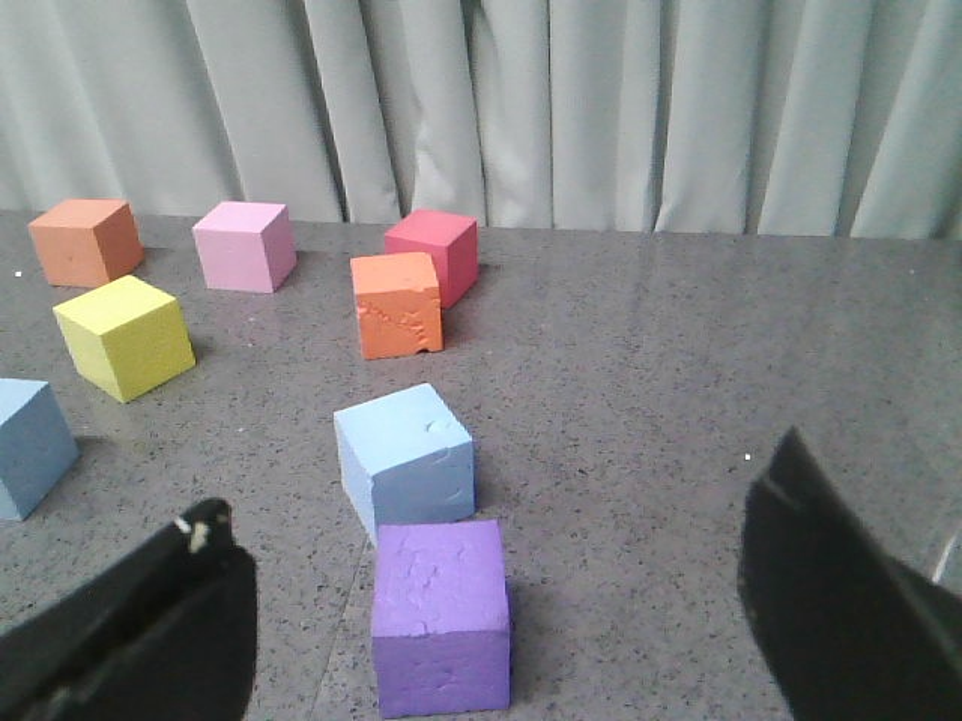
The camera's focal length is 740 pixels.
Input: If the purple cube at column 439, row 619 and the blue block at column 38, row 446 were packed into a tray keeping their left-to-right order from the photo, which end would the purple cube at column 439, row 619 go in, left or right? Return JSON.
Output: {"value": "right"}
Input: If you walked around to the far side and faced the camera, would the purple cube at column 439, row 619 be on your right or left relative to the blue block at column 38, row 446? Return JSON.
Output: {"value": "left"}
